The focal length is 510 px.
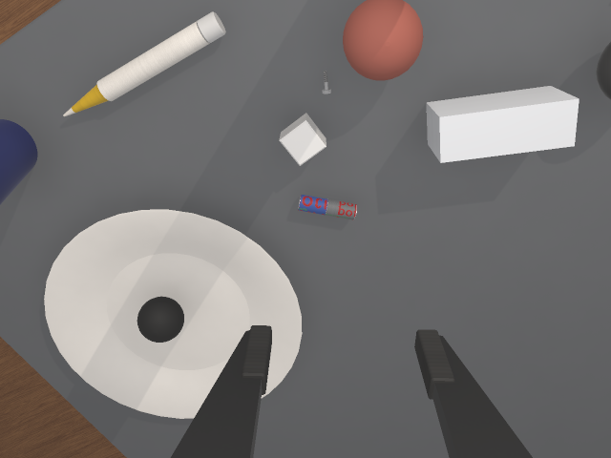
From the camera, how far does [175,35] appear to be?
0.377 meters

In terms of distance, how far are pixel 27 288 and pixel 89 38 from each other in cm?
25.3

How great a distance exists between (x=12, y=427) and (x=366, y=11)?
1.813m

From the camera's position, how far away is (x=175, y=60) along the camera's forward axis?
1.259 ft

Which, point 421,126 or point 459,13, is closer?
point 459,13

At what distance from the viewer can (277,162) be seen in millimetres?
434

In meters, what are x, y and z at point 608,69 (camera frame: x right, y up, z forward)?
(0.216, 0.114, 0.362)

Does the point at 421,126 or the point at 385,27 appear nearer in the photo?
the point at 385,27

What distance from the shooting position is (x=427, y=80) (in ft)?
1.319

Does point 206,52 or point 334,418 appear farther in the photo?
point 334,418

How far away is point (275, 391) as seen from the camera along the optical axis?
550 millimetres

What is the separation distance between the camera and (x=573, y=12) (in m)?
0.379

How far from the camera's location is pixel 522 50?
1.283ft

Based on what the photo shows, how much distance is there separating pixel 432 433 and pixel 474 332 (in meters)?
0.145

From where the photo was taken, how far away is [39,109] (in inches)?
16.40

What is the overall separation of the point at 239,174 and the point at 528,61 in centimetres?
24.9

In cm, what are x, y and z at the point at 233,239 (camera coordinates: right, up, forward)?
(-6.4, -0.9, 44.7)

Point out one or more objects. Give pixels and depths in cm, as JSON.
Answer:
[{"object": "marker", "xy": [153, 62], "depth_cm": 38.2}, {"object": "battery", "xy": [327, 207], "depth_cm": 43.7}, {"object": "block", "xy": [303, 139], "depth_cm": 39.7}, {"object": "ball", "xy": [383, 38], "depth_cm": 33.6}, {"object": "plate", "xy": [180, 271], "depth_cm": 47.9}, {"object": "bolt", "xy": [326, 84], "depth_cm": 40.0}]
